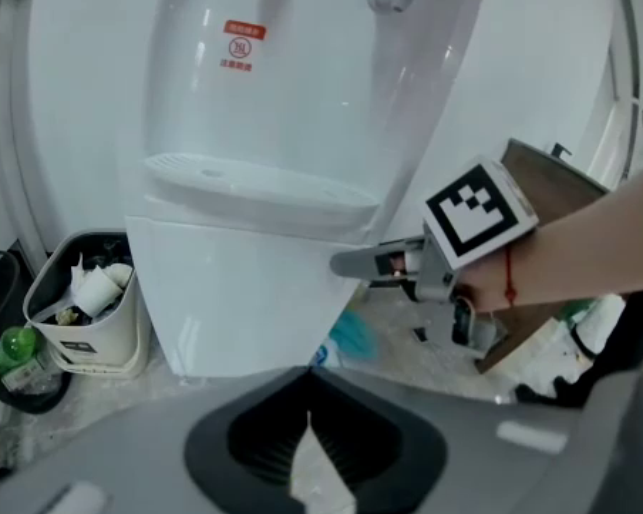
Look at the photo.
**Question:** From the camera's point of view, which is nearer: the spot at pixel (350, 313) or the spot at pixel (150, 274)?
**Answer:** the spot at pixel (150, 274)

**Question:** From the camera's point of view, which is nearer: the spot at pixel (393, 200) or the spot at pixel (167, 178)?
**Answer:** the spot at pixel (167, 178)

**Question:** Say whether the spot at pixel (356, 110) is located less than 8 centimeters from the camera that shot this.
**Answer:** no

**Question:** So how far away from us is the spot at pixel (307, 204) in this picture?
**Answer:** 17.6 centimeters

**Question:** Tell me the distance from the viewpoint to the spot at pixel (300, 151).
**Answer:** 19.8 centimeters

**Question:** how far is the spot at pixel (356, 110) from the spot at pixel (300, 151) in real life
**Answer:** 6.9 centimeters

